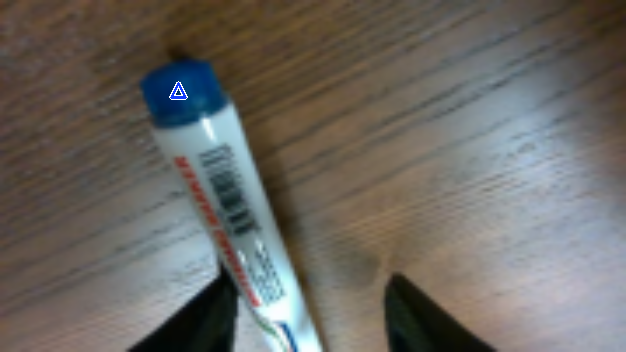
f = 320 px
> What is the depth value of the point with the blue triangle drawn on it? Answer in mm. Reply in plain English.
Approximately 53 millimetres.
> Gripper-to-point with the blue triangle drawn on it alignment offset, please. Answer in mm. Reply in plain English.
Shift it 22 millimetres to the left and 62 millimetres up.
